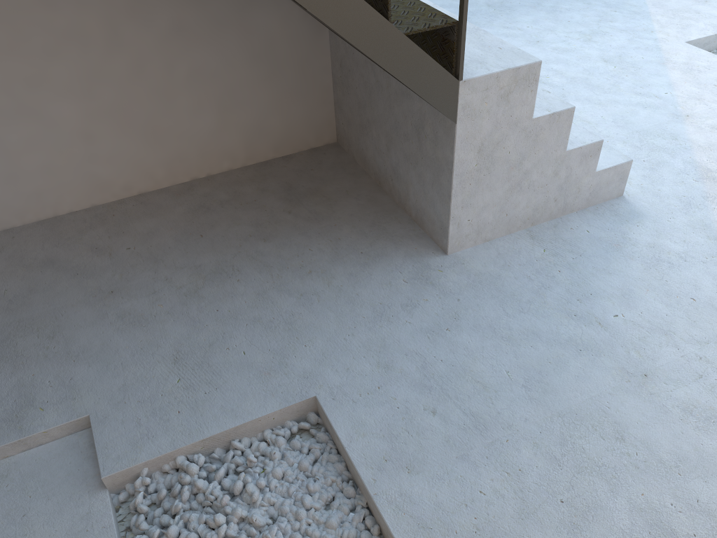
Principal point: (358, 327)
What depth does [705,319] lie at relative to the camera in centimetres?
224

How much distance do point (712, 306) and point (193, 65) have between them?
2.38 meters

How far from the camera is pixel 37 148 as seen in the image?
271 cm

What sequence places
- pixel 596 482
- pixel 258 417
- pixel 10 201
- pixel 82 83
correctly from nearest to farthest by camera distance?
pixel 596 482 → pixel 258 417 → pixel 82 83 → pixel 10 201

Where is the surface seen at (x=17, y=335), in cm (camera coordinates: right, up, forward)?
(-129, -3, 235)

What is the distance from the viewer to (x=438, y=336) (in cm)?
224

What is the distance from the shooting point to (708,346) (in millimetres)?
2149

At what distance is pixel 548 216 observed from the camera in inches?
107

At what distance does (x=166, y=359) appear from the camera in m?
2.22

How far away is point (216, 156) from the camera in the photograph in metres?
3.10

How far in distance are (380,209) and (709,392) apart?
1535 millimetres

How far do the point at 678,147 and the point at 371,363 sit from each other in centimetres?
212

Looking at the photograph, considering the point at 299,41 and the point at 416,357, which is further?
the point at 299,41

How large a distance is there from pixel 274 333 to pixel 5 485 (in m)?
0.99

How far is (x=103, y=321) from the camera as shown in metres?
2.38

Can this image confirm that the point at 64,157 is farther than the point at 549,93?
Yes

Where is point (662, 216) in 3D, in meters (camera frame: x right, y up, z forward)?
(1.33, 0.49, 2.71)

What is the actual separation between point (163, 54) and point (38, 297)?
118 cm

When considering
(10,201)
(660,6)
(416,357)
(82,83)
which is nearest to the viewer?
(416,357)

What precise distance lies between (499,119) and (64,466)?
1909 millimetres

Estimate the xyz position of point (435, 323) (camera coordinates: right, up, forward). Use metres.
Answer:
(0.29, 0.01, 2.29)

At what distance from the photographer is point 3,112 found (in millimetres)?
2572

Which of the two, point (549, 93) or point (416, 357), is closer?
point (416, 357)
